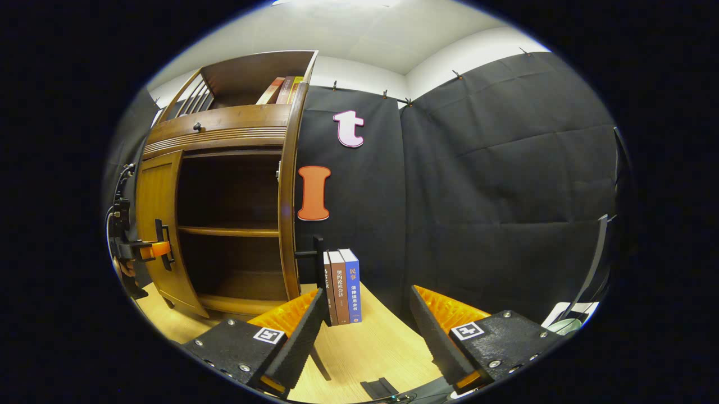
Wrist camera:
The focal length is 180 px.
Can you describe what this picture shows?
A fisheye view past two black and orange gripper fingers shows an open wooden cabinet, a few upright books on a light wooden surface, and black curtains with two colourful letters on them.
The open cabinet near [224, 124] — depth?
The open cabinet near [224, 124] lies at roughly 343 mm from the camera.
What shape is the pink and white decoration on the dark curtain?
A lowercase letter t
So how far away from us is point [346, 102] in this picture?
In this image, the depth of point [346, 102] is roughly 1076 mm.
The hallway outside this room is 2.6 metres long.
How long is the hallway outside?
The hallway outside is 2.6 metres long.
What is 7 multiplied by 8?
56
